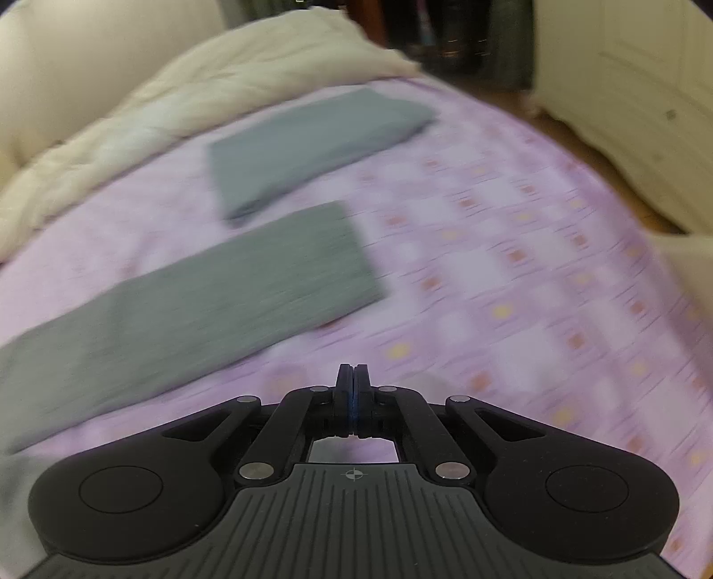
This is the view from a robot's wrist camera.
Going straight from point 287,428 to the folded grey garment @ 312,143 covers 406 millimetres.
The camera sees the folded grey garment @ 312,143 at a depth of 399 millimetres.
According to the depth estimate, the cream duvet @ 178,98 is 642 millimetres from the camera.
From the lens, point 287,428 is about 72 millimetres away.
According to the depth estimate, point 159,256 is 341 millimetres from the camera.
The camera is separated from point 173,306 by 281 millimetres.
